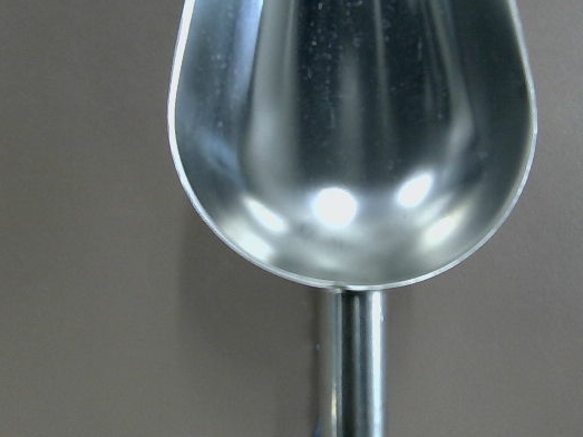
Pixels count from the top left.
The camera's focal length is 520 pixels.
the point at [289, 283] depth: 21.8cm
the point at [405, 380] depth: 21.8cm
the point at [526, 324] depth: 21.5cm
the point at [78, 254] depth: 22.2cm
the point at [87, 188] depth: 22.1cm
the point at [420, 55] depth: 15.3cm
